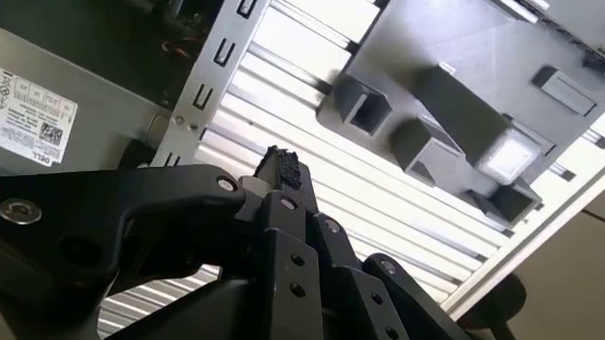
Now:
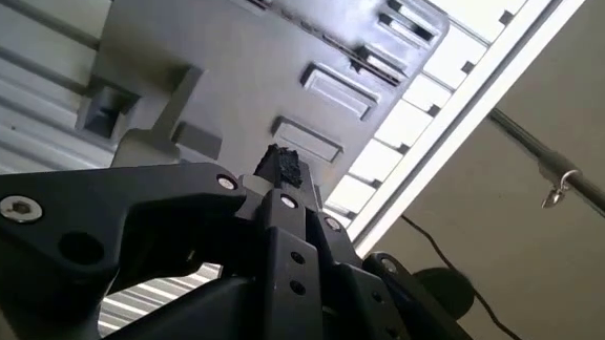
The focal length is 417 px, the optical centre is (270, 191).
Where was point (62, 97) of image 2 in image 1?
[307, 96]
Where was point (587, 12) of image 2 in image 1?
out of view
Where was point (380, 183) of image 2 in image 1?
[572, 175]
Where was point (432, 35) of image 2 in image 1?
out of view
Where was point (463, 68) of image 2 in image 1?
out of view
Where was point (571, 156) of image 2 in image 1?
out of view
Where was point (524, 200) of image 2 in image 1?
hidden
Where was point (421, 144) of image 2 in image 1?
out of view
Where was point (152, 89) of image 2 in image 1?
[395, 89]
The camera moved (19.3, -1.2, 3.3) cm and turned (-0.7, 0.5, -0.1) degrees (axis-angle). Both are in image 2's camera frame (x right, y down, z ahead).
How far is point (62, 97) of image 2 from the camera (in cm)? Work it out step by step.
Match in image 1: (307, 96)
Lens distortion: small
Corrected for the turn = (307, 96) rotated by (0.7, -0.5, 0.1) degrees = (304, 91)
Shift in x = 304 - 62 = 242 px
Pixels from centre = 304 - 270 = 34 px
Depth = (focal length * move right - pixels from centre * move ahead) / shift = (417 * 19.3 - 34 * 3.3) / 242 = (8048.1 - 112.2) / 242 = 7935.9 / 242 = 32.8 cm
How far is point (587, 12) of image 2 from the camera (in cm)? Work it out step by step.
Match in image 1: out of view, so can't triangulate
Estimated depth ≈ 104.6 cm
